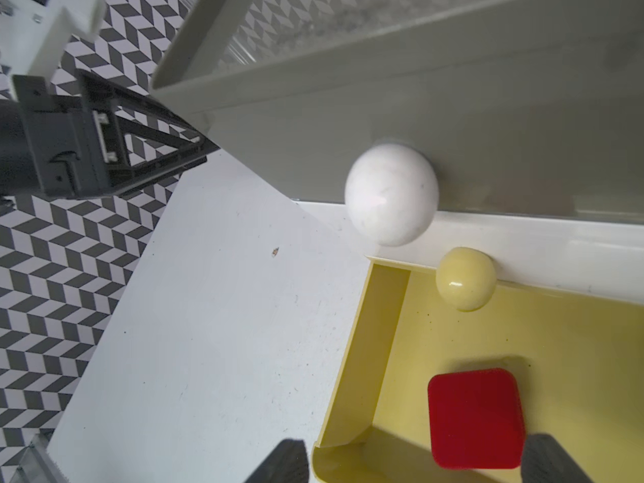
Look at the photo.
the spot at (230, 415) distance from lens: 35.4cm
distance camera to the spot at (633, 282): 11.2cm
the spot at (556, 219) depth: 9.9cm
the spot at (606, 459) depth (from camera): 16.1cm
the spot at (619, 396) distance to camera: 16.7cm
